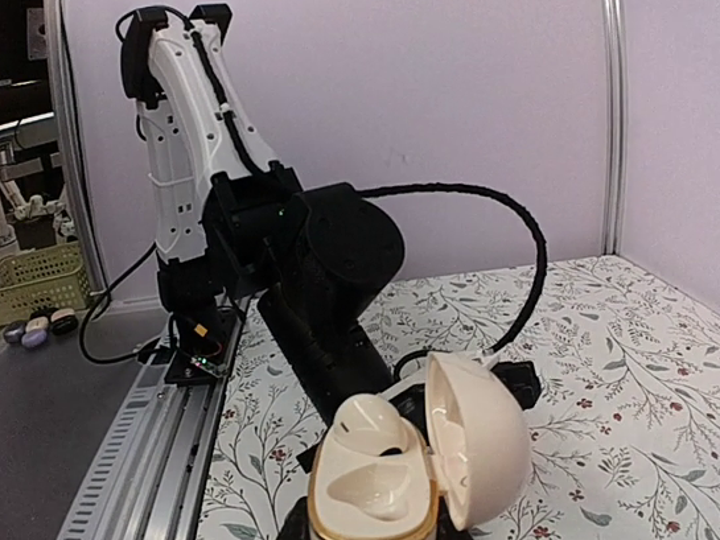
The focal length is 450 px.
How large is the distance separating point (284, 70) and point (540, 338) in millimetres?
568

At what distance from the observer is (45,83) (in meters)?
0.726

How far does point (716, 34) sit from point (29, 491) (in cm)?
105.4

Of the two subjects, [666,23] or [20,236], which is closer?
[666,23]

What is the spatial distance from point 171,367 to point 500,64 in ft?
2.357

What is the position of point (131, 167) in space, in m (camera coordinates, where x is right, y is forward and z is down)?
(-0.400, 0.707, -0.182)

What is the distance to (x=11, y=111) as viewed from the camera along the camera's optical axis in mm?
686

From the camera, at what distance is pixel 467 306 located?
65.1 cm

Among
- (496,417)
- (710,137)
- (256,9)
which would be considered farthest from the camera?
(256,9)

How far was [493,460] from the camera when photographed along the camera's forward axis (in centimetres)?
7.4

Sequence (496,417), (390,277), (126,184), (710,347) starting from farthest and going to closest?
1. (126,184)
2. (710,347)
3. (390,277)
4. (496,417)

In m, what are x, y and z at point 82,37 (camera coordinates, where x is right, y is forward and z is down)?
(-0.483, 0.612, -0.408)

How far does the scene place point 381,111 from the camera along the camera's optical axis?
0.731 metres

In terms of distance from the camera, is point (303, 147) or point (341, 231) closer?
point (341, 231)

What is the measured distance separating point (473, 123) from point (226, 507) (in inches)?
27.45

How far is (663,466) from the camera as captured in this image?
308 mm

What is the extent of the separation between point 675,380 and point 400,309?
0.395 meters

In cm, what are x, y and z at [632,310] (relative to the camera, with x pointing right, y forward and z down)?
(40.1, 58.0, 5.8)

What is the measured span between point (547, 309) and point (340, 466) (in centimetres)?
60.6

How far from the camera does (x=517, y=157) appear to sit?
0.782m

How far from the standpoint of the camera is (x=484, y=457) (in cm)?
7.4

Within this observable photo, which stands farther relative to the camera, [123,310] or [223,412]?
[123,310]

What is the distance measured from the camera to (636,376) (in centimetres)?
43.6
